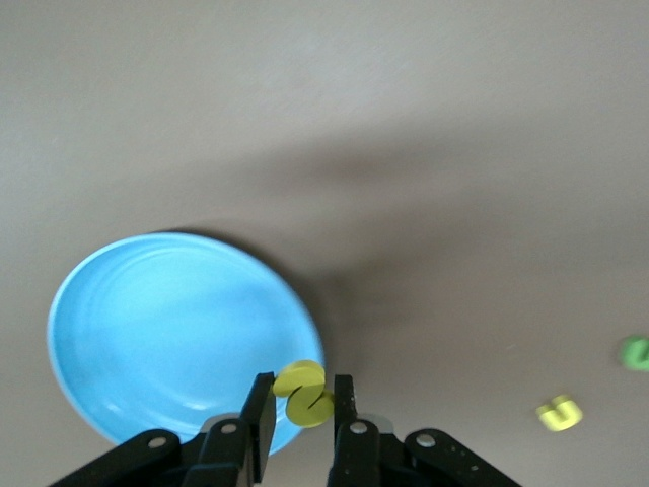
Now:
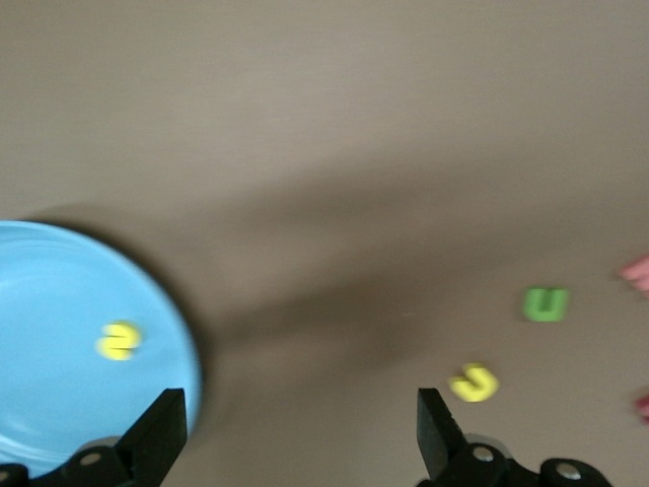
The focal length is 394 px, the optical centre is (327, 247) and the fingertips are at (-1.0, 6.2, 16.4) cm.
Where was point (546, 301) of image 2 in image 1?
[646, 351]
